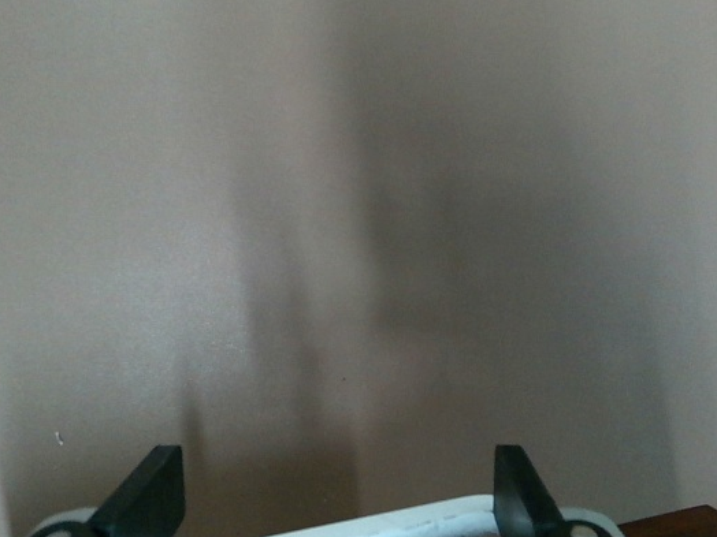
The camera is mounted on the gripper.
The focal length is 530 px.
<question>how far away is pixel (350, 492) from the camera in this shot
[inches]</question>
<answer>Somewhere near 11.3 in.</answer>
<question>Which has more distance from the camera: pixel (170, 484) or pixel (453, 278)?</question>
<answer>Pixel (453, 278), it's more distant.</answer>
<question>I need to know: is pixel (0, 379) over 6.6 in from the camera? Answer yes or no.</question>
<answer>yes</answer>
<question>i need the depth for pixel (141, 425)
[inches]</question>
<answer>Somewhere near 10.9 in.</answer>
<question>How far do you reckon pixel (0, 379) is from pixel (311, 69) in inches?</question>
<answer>I get 8.8 in.</answer>
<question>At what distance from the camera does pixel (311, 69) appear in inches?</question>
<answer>Around 11.1 in.</answer>
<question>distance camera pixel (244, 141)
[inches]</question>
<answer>About 11.0 in.</answer>
